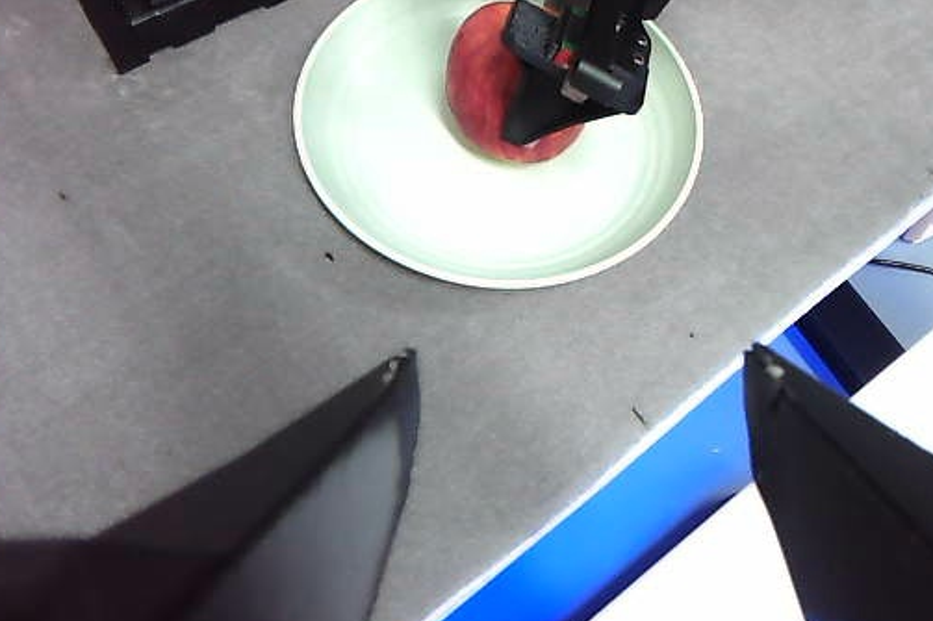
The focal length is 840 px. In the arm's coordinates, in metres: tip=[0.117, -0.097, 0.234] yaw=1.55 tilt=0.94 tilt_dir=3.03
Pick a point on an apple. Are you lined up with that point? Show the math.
Apple: pixel (486, 84)
Going straight down, the gripper lands at: (516, 601)
Error right in the picture ~ -0.023 m
Error up in the picture ~ 0.201 m
Picture right, in the arm's axes = (cos(yaw), sin(yaw)) = (cos(1.55), sin(1.55)) = (0.021, 1.000)
Picture up, in the arm's axes = (-sin(yaw), cos(yaw)) = (-1.000, 0.021)
Move = error right * picture right + error up * picture up = -0.023 * (0.021, 1.000) + 0.201 * (-1.000, 0.021) = (-0.201, -0.019) m
Target = tip + move = (0.117, -0.097) + (-0.201, -0.019) = (-0.084, -0.116) m
Distance to move = sqrt((-0.201)**2 + (-0.019)**2) = 0.202 m
Lined up (within 0.02 m)? 0.202 >= 0.02, so no
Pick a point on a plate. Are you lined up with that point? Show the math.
Plate: pixel (440, 223)
Going straight down, the gripper lands at: (516, 601)
Error right in the picture ~ -0.042 m
Error up in the picture ~ 0.161 m
Picture right, in the arm's axes = (cos(yaw), sin(yaw)) = (cos(1.55), sin(1.55)) = (0.021, 1.000)
Picture up, in the arm's axes = (-sin(yaw), cos(yaw)) = (-1.000, 0.021)
Move = error right * picture right + error up * picture up = -0.042 * (0.021, 1.000) + 0.161 * (-1.000, 0.021) = (-0.162, -0.039) m
Target = tip + move = (0.117, -0.097) + (-0.162, -0.039) = (-0.045, -0.136) m
Distance to move = sqrt((-0.162)**2 + (-0.039)**2) = 0.167 m
Lined up (within 0.02 m)? 0.167 >= 0.02, so no
